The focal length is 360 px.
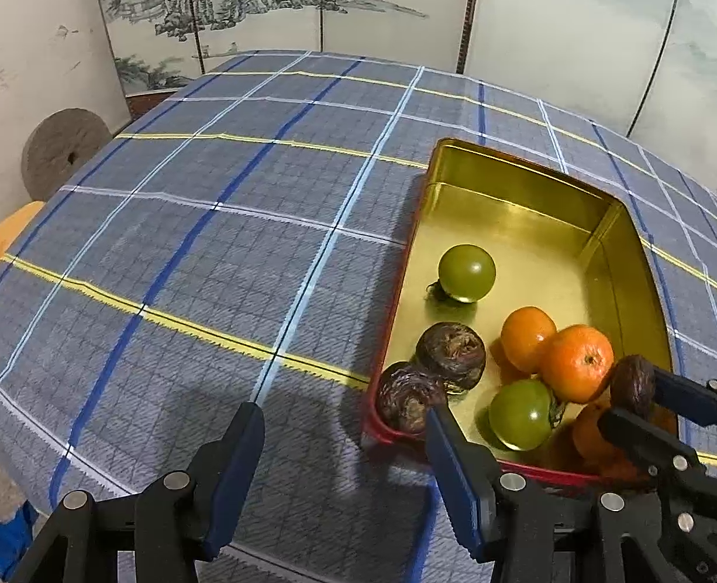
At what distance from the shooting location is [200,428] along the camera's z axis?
0.170 meters

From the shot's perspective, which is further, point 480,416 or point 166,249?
point 166,249

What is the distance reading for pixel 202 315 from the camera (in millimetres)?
213

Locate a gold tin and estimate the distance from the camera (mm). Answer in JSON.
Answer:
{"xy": [528, 187], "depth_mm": 274}

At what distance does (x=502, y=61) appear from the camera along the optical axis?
0.717 m

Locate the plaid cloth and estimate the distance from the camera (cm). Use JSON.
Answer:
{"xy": [201, 272], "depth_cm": 23.3}

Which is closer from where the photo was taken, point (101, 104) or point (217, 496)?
point (217, 496)

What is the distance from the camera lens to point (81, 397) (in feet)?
0.558

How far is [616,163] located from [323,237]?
450mm

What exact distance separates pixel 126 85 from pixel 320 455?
1.810 metres

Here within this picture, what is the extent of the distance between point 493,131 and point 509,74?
1.798ft

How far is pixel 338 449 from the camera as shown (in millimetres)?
169

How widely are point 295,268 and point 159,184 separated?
0.183 metres

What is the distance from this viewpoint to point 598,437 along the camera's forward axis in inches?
5.75

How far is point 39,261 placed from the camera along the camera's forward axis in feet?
0.772

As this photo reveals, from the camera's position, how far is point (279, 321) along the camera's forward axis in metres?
0.213

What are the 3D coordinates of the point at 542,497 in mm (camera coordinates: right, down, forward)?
(43, 46, 65)

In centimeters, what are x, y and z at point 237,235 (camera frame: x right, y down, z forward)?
(-9.0, -4.3, 25.6)

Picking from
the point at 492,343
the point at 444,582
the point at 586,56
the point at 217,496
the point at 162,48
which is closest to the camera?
the point at 217,496

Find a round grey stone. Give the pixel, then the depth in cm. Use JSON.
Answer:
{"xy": [58, 152], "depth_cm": 98.8}
